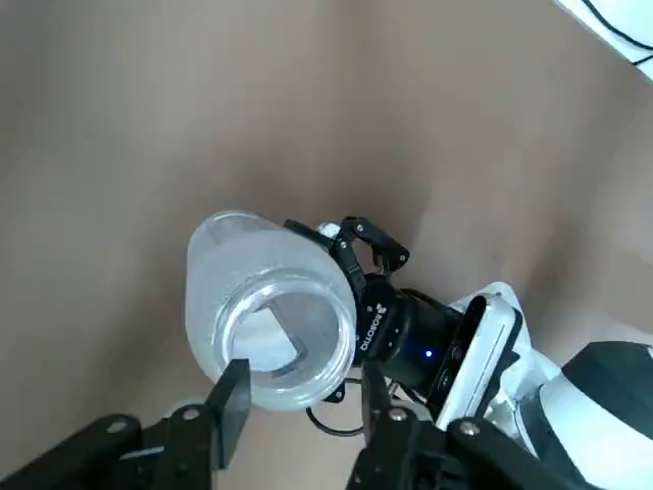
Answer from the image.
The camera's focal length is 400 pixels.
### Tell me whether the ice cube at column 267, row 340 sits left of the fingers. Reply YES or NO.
YES.

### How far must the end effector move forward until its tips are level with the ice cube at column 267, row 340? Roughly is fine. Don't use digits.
Three centimetres.

